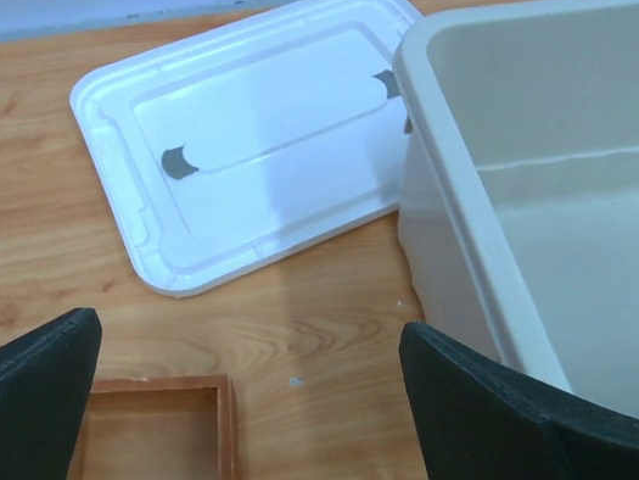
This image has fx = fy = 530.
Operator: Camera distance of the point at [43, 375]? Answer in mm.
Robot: 104
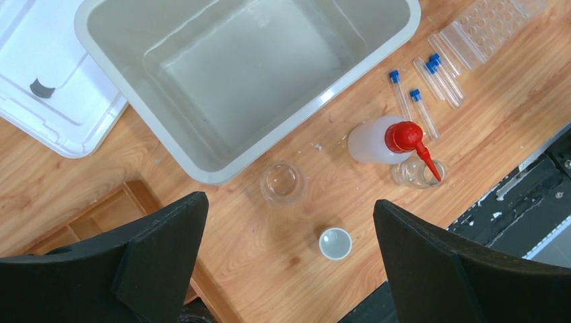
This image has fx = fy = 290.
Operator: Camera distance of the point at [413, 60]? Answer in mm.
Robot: 443
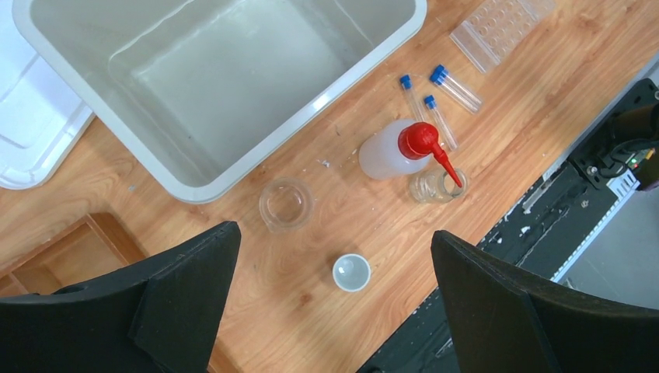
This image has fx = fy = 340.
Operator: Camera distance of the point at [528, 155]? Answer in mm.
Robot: 489
